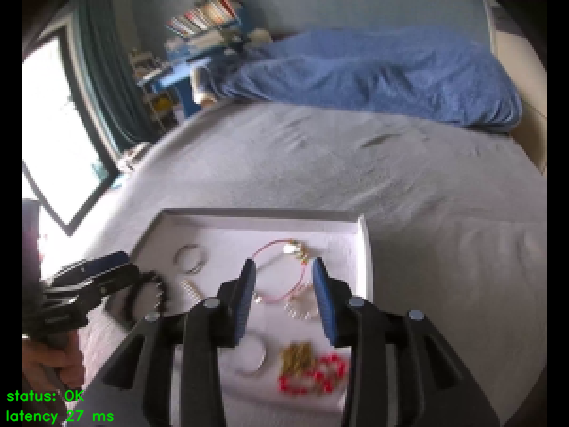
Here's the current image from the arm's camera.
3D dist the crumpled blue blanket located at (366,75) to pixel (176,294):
77.5 centimeters
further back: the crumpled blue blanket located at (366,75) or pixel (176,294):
the crumpled blue blanket located at (366,75)
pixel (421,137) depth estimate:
37.6 centimeters
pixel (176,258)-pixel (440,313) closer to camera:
pixel (440,313)
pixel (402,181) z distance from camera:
28.0 centimeters
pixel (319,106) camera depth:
63.1 centimeters
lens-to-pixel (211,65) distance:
68.7 centimeters
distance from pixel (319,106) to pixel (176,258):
64.6 centimeters
